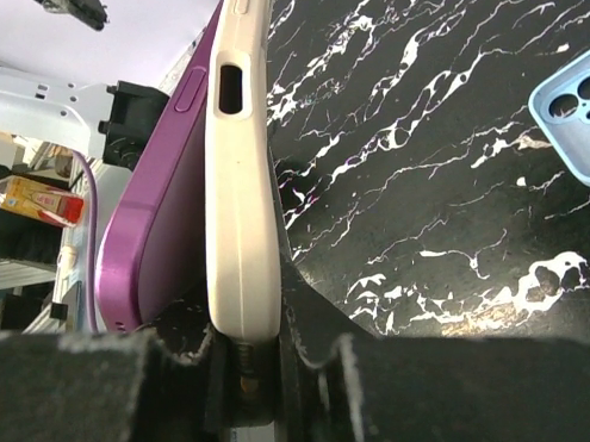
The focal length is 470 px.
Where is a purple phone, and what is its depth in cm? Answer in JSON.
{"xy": [151, 247], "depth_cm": 8.5}
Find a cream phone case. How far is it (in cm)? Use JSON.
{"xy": [242, 232], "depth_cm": 7.7}
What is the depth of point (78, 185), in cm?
103.2
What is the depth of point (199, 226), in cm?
10.2
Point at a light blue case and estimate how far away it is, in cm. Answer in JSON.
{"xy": [583, 106], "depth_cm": 26.9}
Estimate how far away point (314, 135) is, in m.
0.46
